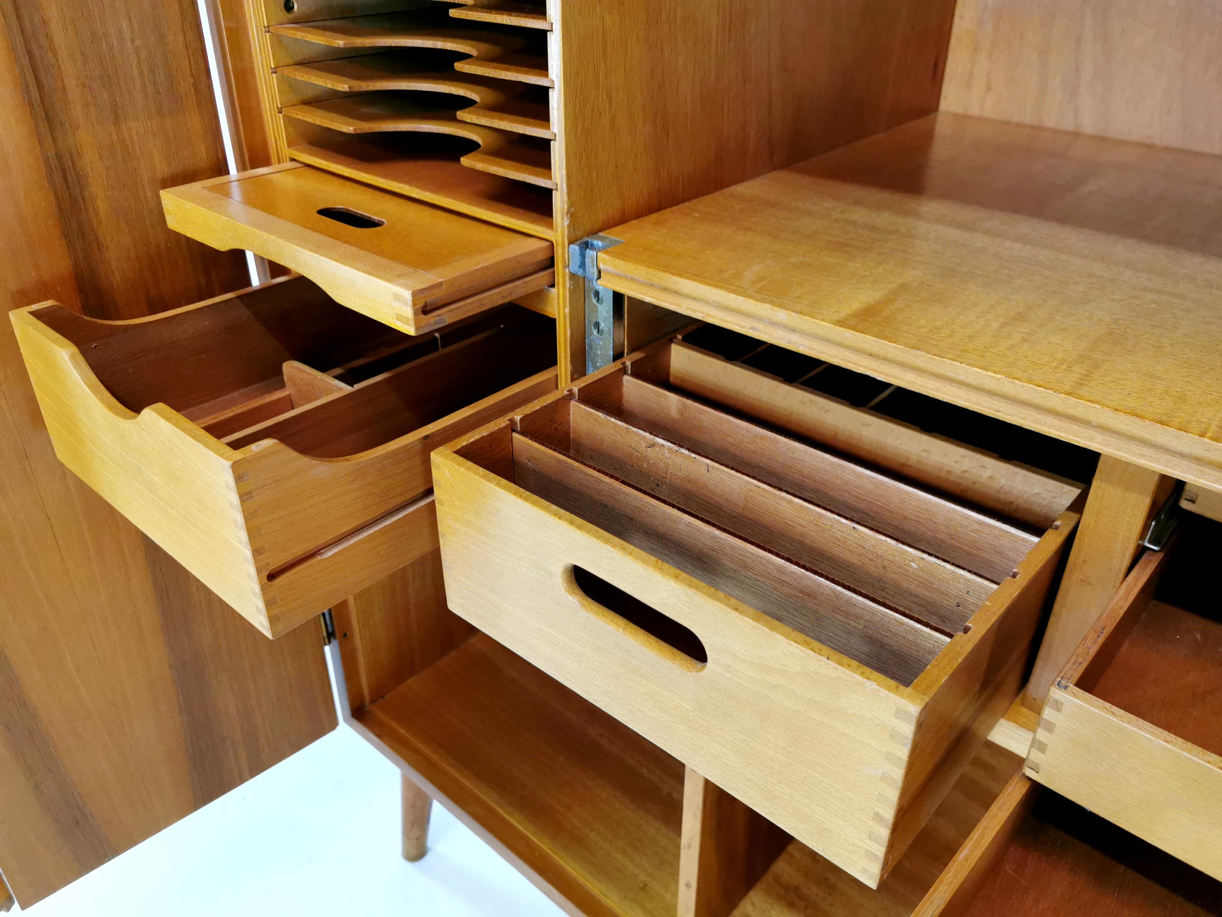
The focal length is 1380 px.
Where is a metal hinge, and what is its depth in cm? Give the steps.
Pixel: (598, 303)
Opposite edges: (589, 236), (606, 365)
Span in pixels = sqrt((606 - 589)^2 + (365 - 236)^2) = 130 px
Actual span: about 8.4 cm
Distance from the camera = focal length * actual span / span in pixels = 1380 * 8.4 / 130 = 89.2 cm
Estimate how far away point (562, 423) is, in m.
0.88
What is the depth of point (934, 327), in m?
0.76
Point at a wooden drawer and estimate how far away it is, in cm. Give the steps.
Pixel: (755, 586)
Opposite edges: (438, 454), (1014, 693)
Span in pixels = sqrt((1014 - 438)^2 + (693 - 454)^2) = 624 px
Actual span: about 34.8 cm
Distance from the camera = focal length * actual span / span in pixels = 1380 * 34.8 / 624 = 77.0 cm
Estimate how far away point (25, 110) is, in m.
0.92
